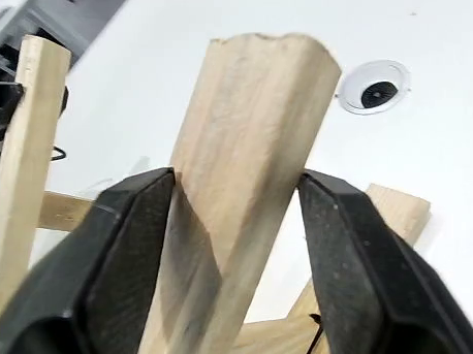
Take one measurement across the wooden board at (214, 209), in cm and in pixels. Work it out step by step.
True size ≈ 3.3 cm
Endpoints: (174, 195), (277, 231)
Apparent size = √((277 - 174)² + (231 - 195)²) = 109 px
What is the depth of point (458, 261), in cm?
18.9
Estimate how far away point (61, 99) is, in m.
0.240
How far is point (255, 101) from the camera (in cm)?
8.6
